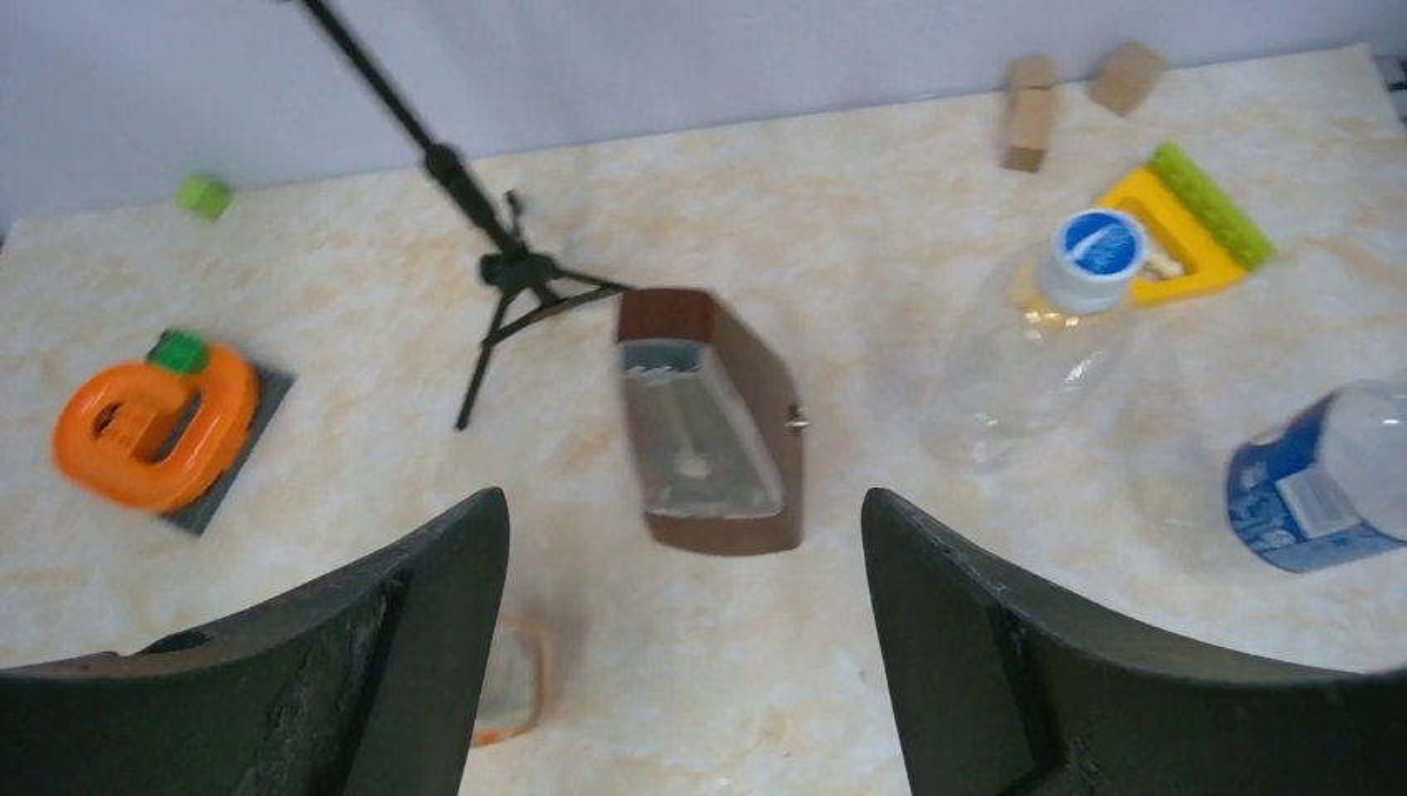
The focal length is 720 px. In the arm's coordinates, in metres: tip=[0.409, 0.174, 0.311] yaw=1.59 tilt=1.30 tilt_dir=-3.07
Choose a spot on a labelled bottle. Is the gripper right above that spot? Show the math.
Labelled bottle: pixel (1319, 481)
Where the gripper would land: (784, 645)
Gap right in the picture: about 0.222 m
Gap up in the picture: about 0.046 m
Picture right, in the arm's axes = (cos(yaw), sin(yaw)) = (cos(1.59), sin(1.59)) = (-0.019, 1.000)
Picture up, in the arm's axes = (-sin(yaw), cos(yaw)) = (-1.000, -0.019)
Move = gap right * picture right + gap up * picture up = 0.222 * (-0.019, 1.000) + 0.046 * (-1.000, -0.019) = (-0.050, 0.221) m
Goal = tip + move = (0.409, 0.174) + (-0.050, 0.221) = (0.359, 0.395) m
Distance to move = sqrt((-0.050)^2 + 0.221^2) = 0.227 m
Lined up (within 0.02 m)? 0.227 >= 0.02, so no
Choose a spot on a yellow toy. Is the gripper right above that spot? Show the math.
Yellow toy: pixel (1187, 241)
Where the gripper would land: (784, 645)
Gap right in the picture: about 0.264 m
Gap up in the picture: about 0.234 m
Picture right, in the arm's axes = (cos(yaw), sin(yaw)) = (cos(1.59), sin(1.59)) = (-0.019, 1.000)
Picture up, in the arm's axes = (-sin(yaw), cos(yaw)) = (-1.000, -0.019)
Move = gap right * picture right + gap up * picture up = 0.264 * (-0.019, 1.000) + 0.234 * (-1.000, -0.019) = (-0.239, 0.260) m
Goal = tip + move = (0.409, 0.174) + (-0.239, 0.260) = (0.170, 0.434) m
Distance to move = sqrt((-0.239)^2 + 0.260^2) = 0.353 m
Lined up (within 0.02 m)? 0.353 >= 0.02, so no
